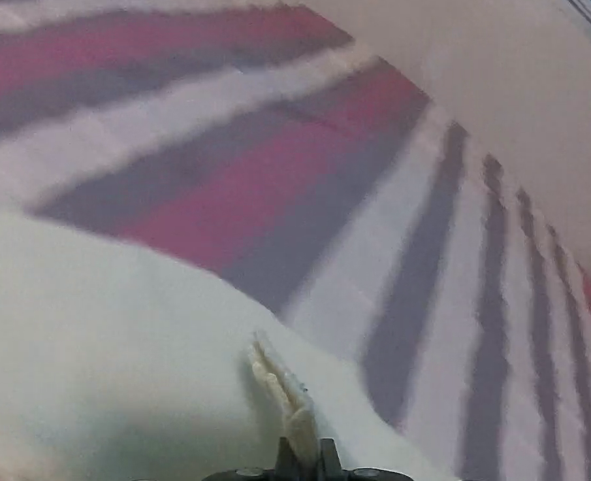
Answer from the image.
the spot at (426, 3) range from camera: 36.0 inches
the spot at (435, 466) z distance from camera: 10.5 inches
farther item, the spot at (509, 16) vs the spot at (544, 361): The spot at (509, 16)
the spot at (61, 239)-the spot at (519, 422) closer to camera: The spot at (61, 239)
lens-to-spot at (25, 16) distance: 13.7 inches
